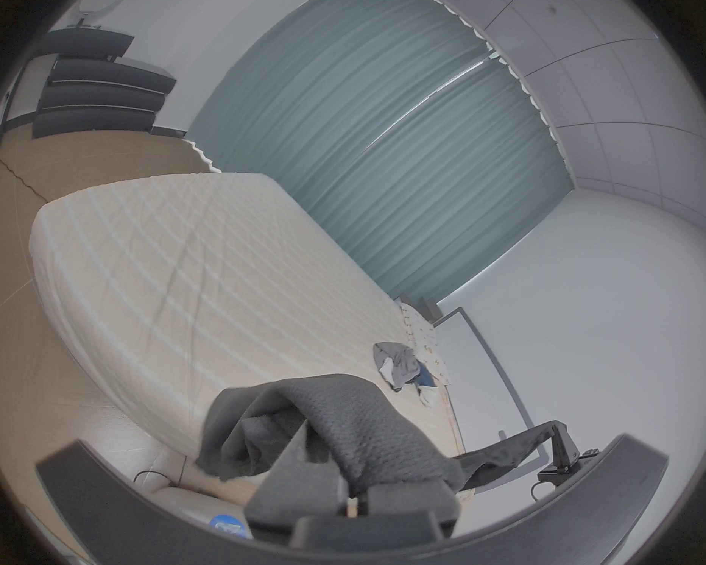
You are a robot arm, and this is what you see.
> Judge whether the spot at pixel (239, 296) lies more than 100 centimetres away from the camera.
no
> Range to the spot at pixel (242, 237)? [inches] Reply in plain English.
The estimated depth of the spot at pixel (242, 237) from the camera is 26 inches.
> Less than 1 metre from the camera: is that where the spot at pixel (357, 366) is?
yes
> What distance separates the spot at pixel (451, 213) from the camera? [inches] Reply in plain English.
The spot at pixel (451, 213) has a depth from the camera of 66 inches.
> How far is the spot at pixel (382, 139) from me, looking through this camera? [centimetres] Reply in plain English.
The camera sees the spot at pixel (382, 139) at a depth of 143 centimetres.
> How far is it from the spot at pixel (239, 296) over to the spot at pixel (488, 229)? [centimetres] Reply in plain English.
In the real scene, the spot at pixel (239, 296) and the spot at pixel (488, 229) are separated by 214 centimetres, point to point.
